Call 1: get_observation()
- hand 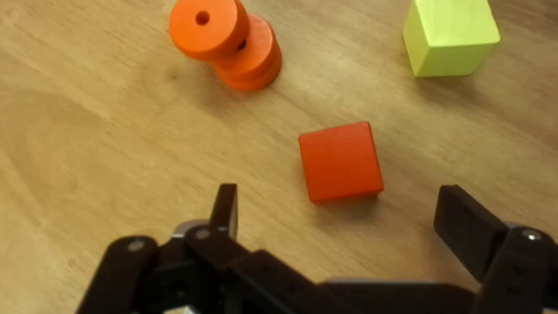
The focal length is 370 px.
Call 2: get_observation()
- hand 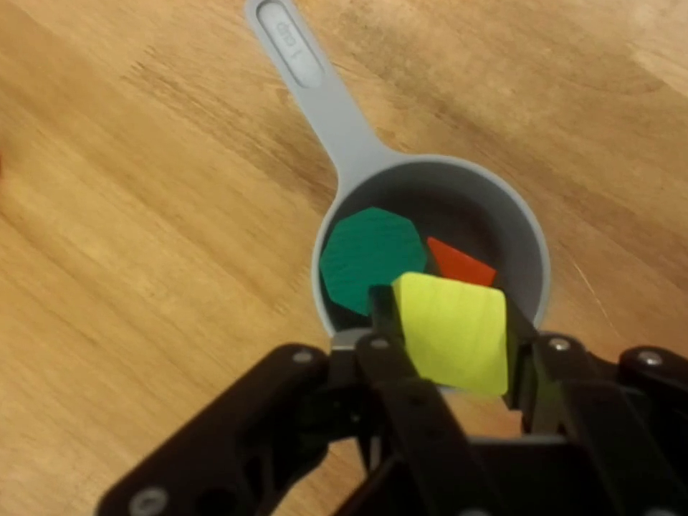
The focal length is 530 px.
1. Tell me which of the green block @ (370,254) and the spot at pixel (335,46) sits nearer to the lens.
The green block @ (370,254) is closest.
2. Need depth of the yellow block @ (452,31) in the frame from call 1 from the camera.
I'd say 16.3 cm.
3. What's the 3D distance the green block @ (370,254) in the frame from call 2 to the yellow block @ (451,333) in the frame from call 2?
~5.7 cm
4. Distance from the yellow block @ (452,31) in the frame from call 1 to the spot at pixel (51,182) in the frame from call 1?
23.1 cm
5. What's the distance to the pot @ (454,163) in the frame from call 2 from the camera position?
Estimated at 18.9 cm.
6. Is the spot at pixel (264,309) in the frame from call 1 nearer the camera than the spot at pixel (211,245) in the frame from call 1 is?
Yep
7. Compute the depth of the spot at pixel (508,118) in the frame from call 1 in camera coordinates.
It's roughly 18.6 cm from the lens.
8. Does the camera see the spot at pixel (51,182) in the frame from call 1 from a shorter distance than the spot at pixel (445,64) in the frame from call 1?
Nope
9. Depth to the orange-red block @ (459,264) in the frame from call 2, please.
The camera is 21.1 cm from the orange-red block @ (459,264) in the frame from call 2.
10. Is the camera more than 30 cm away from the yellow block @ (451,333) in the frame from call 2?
Nope
